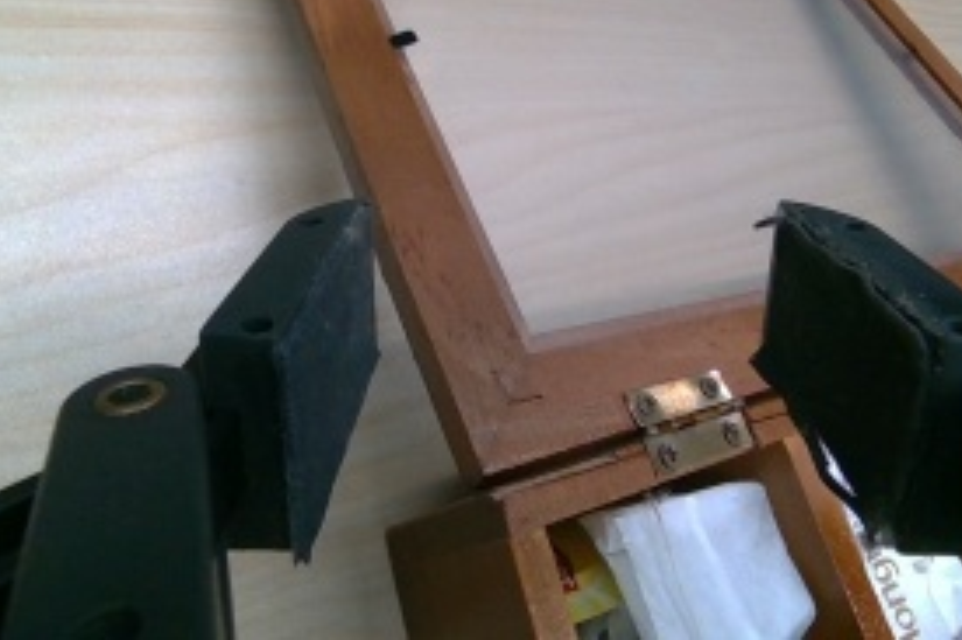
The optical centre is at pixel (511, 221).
Query: Where would the lid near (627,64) be in the camera's coordinate system (x right, y down, z forward)? Give x, y, z in m.
Result: 0.039, -0.052, 0.255
Query: Tell me the coordinates of the hinge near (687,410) in the camera's frame of reference, where the axes are x right, y down, z forward, in m.
Result: 0.032, 0.035, 0.138
